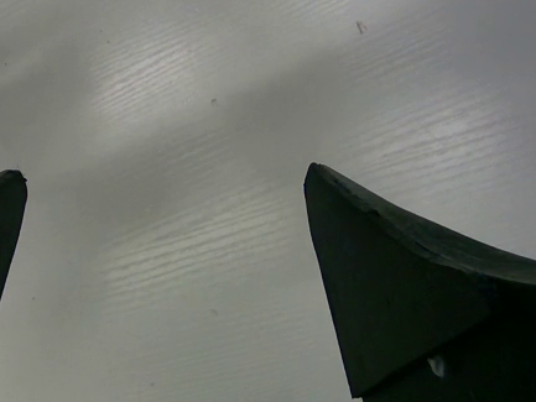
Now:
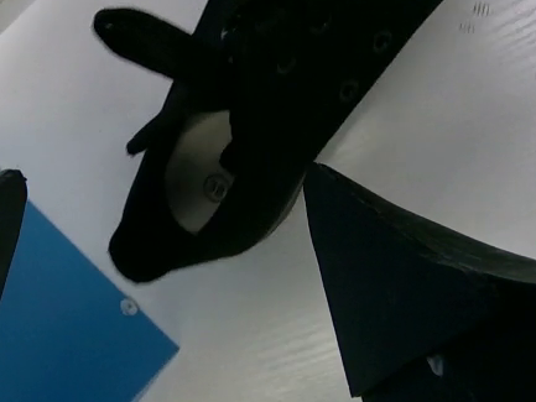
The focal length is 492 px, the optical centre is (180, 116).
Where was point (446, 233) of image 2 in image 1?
on the gripper
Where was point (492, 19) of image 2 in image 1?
out of view
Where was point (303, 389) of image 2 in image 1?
out of view
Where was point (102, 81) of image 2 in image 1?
out of view
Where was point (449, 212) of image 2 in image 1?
out of view
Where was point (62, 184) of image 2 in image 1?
out of view
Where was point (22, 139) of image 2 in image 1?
out of view
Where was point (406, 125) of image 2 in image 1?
out of view
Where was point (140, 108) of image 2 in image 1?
out of view
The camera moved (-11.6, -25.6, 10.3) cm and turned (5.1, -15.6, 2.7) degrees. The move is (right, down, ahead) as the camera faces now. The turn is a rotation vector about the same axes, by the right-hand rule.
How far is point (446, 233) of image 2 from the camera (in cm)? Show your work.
In image 1: it moves with the camera, so can't triangulate
Estimated depth ~ 8.8 cm
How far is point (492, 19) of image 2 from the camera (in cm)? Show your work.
In image 1: out of view, so can't triangulate
Estimated depth ~ 19.0 cm
